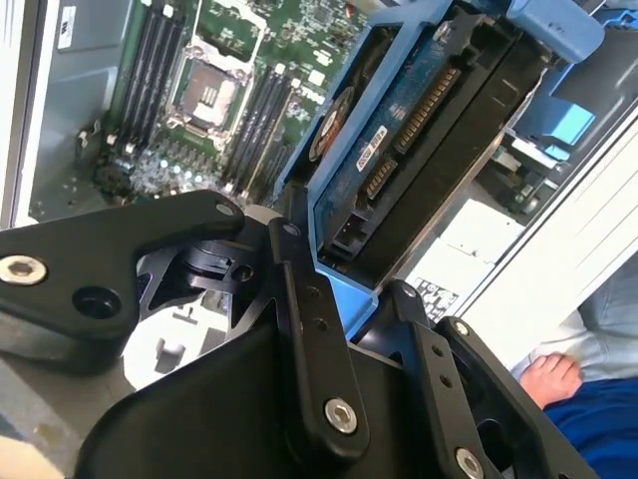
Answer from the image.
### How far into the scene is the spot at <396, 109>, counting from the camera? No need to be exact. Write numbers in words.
Thirteen centimetres

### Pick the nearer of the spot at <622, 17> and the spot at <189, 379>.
The spot at <189, 379>

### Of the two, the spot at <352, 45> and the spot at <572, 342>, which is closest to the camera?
The spot at <352, 45>

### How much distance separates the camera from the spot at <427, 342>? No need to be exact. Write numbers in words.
Ten centimetres

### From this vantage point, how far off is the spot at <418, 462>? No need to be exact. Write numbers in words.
Seven centimetres

